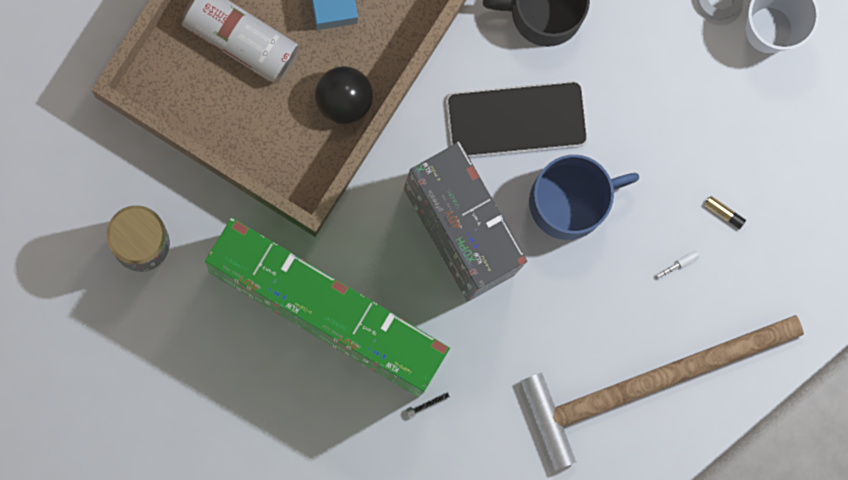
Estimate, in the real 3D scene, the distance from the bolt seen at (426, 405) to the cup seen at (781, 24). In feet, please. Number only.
2.0
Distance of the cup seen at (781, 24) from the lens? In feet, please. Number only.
12.2
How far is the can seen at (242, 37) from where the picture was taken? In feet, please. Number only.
12.0
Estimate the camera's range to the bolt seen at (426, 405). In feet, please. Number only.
12.0
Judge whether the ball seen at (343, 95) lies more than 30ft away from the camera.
no
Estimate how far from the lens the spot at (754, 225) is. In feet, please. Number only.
12.2
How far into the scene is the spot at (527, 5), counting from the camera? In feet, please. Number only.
12.2
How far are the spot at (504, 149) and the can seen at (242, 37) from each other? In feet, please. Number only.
1.1
